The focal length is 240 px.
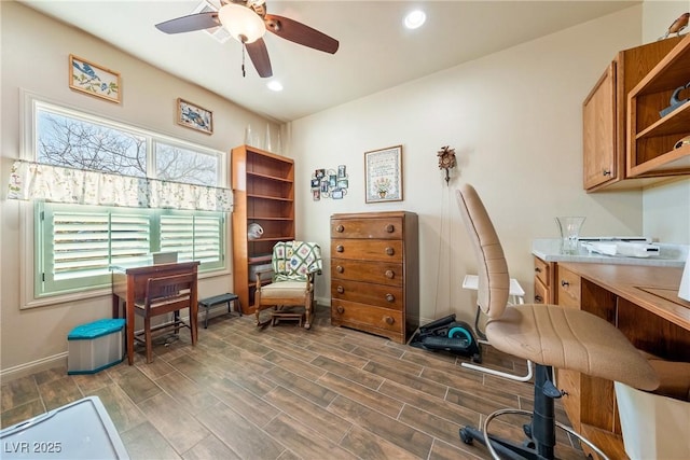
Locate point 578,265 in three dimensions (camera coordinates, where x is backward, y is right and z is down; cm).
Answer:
(-135, 133, 20)

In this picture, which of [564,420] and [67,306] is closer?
[564,420]

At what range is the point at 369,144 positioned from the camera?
9.80ft

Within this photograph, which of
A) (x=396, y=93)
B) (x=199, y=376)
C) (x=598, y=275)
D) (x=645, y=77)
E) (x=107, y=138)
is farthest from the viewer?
(x=396, y=93)

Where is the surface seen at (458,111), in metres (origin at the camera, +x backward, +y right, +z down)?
(-2.45, 1.18, -1.23)

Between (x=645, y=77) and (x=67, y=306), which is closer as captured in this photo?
(x=645, y=77)

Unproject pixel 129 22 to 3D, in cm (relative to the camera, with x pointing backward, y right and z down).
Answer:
(-193, -176, -170)

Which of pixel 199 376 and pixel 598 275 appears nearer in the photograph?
pixel 598 275

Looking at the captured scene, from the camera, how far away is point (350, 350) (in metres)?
2.13

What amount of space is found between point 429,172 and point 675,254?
1759mm

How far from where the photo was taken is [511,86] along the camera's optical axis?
2213 millimetres

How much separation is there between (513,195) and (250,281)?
10.3ft

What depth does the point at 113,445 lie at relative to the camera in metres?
0.64

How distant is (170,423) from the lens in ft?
4.40

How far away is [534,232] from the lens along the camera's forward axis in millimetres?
2135

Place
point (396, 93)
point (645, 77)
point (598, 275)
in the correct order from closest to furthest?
point (598, 275), point (645, 77), point (396, 93)

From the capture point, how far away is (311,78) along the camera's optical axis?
8.69 ft

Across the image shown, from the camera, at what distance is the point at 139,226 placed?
7.85ft

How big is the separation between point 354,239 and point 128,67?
2793mm

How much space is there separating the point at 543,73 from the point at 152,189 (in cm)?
386

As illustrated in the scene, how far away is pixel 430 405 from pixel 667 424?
965 millimetres

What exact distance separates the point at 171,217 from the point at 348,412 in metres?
2.62

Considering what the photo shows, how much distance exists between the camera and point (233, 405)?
1479 millimetres
